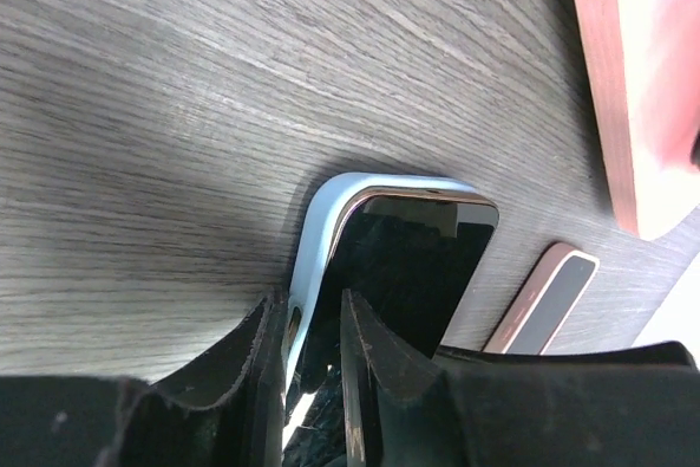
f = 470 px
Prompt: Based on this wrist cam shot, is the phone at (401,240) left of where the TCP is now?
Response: no

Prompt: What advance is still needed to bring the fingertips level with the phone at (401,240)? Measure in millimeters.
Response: 14

